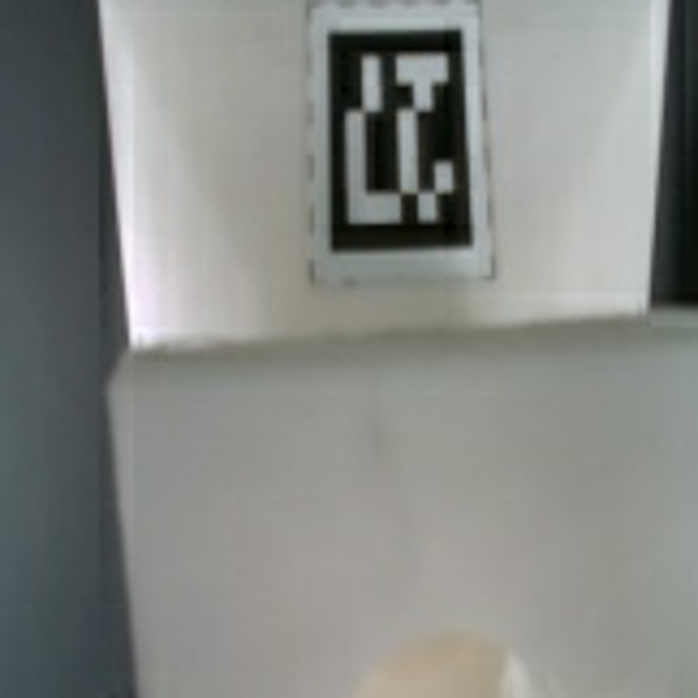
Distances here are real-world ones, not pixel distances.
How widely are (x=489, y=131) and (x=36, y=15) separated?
0.072m

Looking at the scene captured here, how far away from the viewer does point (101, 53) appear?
0.112m

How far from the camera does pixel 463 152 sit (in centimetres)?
11.1

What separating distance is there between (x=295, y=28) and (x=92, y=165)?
0.036m

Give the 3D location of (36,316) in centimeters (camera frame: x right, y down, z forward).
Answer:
(-5.3, -0.3, 11.9)

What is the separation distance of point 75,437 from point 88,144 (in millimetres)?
29

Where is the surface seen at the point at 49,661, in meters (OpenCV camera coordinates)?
(-0.056, 0.033, 0.130)

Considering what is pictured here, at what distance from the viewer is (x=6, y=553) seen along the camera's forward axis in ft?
0.414

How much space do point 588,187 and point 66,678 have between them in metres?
0.108

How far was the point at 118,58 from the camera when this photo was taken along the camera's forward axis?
0.110 m

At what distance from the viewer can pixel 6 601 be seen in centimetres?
12.8

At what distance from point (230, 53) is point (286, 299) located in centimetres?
2.3

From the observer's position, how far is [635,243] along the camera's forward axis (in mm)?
115

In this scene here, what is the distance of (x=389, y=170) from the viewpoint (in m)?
0.111

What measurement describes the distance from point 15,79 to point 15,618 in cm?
5.5

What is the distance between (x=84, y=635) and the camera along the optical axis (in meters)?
0.130

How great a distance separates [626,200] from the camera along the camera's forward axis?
114mm

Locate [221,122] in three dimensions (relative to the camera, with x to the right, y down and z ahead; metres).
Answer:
(-0.020, -0.020, 0.111)
